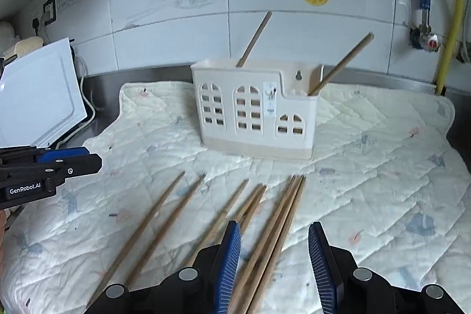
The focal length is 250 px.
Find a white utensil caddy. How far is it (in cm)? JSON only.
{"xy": [256, 109], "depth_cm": 34.9}
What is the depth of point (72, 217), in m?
0.27
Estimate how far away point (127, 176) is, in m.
0.35
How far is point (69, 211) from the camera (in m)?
0.28
